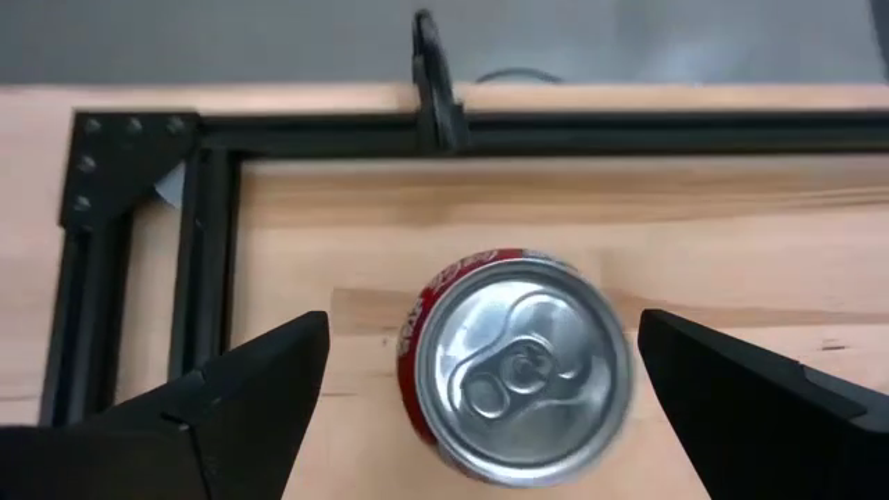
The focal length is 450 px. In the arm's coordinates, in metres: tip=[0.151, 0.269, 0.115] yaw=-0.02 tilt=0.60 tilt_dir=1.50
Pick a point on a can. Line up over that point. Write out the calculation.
Can: at (517, 365)
Where the gripper would land: (488, 332)
Error right in the picture ≈ 0.007 m
Error up in the picture ≈ -0.009 m
Picture right, in the arm's axes = (cos(yaw), sin(yaw)) = (cos(-0.02), sin(-0.02)) = (1.000, -0.020)
Picture up, in the arm's axes = (-sin(yaw), cos(yaw)) = (0.020, 1.000)
Move = error right * picture right + error up * picture up = 0.007 * (1.000, -0.020) + (-0.009) * (0.020, 1.000) = (0.007, -0.009) m
New position = tip + move = (0.151, 0.269) + (0.007, -0.009) = (0.158, 0.260) m
Length of the move = sqrt(0.007^2 + (-0.009)^2) = 0.011 m
Already lined up (within 0.02 m)? 0.011 < 0.02, so yes
